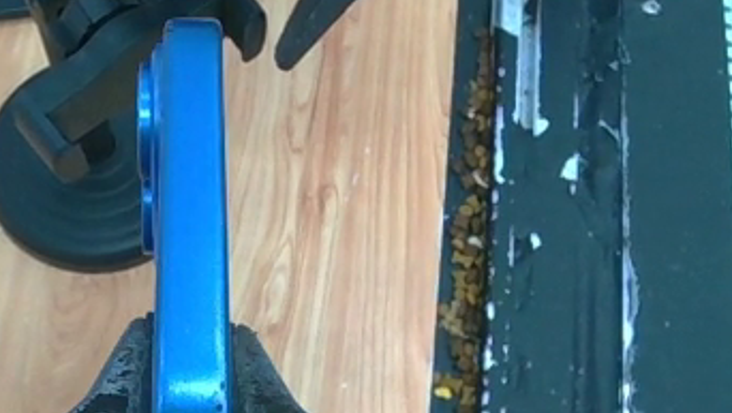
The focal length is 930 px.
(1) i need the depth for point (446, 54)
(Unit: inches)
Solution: 19.6 in
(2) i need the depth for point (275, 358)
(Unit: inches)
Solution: 16.5 in
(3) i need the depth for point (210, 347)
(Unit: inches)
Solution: 3.5 in
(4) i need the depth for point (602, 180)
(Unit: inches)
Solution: 18.9 in
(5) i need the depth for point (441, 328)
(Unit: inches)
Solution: 17.8 in
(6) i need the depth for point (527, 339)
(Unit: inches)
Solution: 17.5 in
